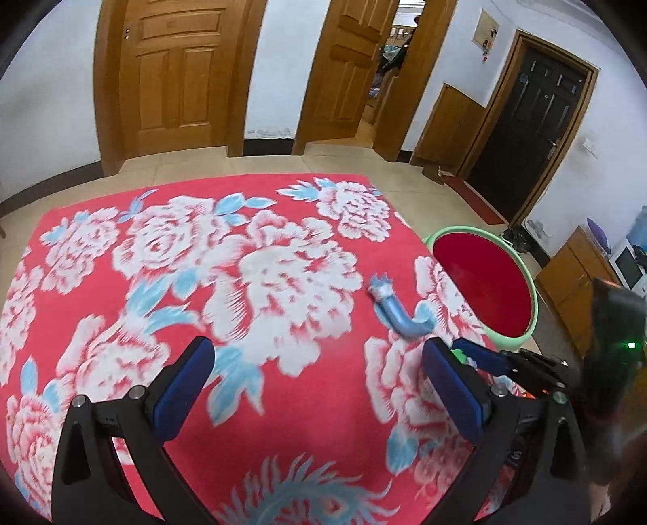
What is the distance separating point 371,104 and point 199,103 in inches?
96.36

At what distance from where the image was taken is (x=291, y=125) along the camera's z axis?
1.46m

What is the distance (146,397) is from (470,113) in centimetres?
273.8

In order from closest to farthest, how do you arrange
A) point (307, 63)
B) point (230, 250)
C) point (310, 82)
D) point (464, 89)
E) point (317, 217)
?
point (230, 250) → point (317, 217) → point (307, 63) → point (310, 82) → point (464, 89)

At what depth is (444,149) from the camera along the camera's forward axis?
6.761 ft

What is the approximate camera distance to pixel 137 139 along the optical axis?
1.18 metres

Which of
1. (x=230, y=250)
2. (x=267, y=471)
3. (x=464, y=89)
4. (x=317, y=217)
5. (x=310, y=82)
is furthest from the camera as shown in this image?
(x=464, y=89)

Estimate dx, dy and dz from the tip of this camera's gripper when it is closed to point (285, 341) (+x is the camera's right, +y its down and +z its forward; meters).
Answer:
(-0.026, 0.022, 0.051)

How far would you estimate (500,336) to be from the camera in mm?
255

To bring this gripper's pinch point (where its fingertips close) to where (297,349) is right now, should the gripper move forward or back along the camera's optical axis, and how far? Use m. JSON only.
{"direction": "forward", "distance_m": 0.049}

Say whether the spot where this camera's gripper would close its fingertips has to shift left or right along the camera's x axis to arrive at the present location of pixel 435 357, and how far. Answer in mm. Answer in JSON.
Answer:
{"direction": "right", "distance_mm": 50}

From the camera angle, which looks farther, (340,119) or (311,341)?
(340,119)

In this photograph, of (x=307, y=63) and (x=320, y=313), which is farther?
(x=307, y=63)

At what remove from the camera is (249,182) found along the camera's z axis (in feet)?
1.03

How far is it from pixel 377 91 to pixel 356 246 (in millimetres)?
3430

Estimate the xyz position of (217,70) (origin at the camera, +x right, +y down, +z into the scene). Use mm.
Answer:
(-637, -1225, 1083)

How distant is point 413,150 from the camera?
6.589ft

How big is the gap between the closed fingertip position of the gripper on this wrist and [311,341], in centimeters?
6.1

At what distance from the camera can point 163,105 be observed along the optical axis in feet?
3.62

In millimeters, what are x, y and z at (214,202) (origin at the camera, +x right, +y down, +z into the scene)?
(-125, -77, 271)

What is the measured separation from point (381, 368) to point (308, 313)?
7.6cm

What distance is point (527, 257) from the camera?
5.258 ft

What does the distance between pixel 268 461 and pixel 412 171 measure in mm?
2282

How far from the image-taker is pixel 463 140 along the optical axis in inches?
79.41

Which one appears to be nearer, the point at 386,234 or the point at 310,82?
the point at 386,234

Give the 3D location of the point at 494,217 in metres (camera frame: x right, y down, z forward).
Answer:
(1.671, -0.477, 1.920)

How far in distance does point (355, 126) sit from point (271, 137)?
3.524 feet
